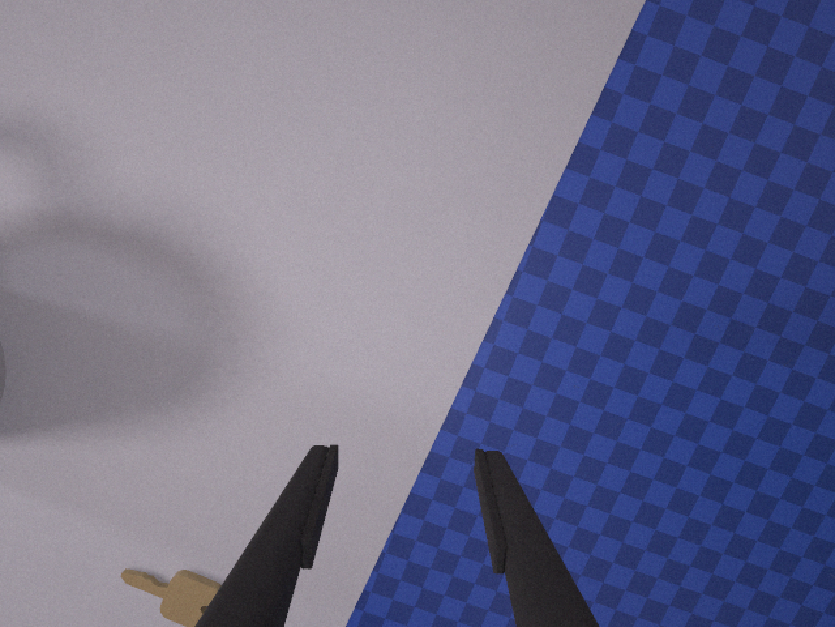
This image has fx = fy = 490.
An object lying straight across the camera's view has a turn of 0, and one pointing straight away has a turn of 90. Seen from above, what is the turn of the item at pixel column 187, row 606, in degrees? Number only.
24
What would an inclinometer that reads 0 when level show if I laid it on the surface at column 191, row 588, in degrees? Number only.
0
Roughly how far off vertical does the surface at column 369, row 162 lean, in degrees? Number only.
90
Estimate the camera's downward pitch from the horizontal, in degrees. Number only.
80
